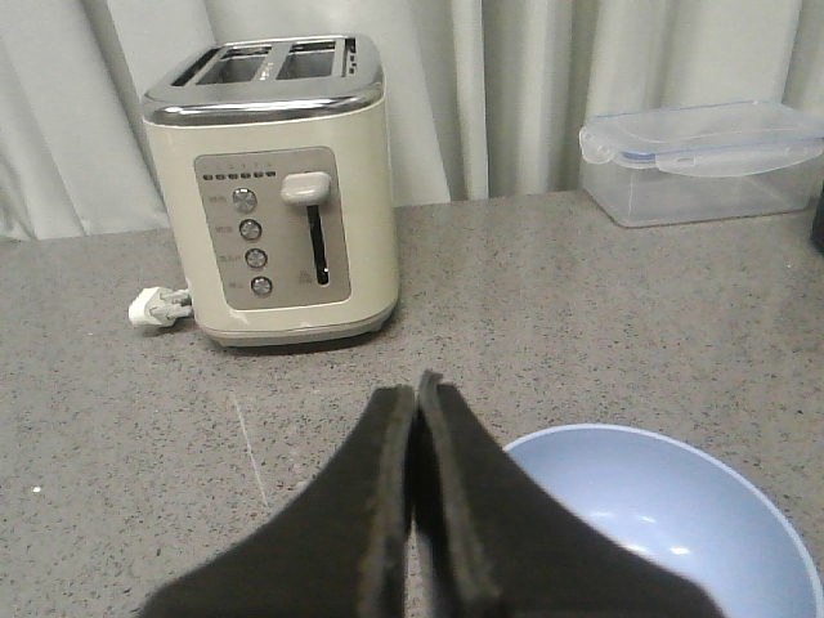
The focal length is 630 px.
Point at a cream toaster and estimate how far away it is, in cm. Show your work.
Position in the image: (277, 187)
Opposite edges: (165, 200), (389, 182)
Span in pixels = √((389 - 165)² + (200 - 182)²) = 225 px
Real span ≈ 14.0 cm
Distance from the camera = focal length · real span / span in pixels = 630 · 14.0 / 225 = 39.2 cm
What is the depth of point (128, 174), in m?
0.629
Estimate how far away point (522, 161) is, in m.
0.689
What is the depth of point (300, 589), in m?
0.059
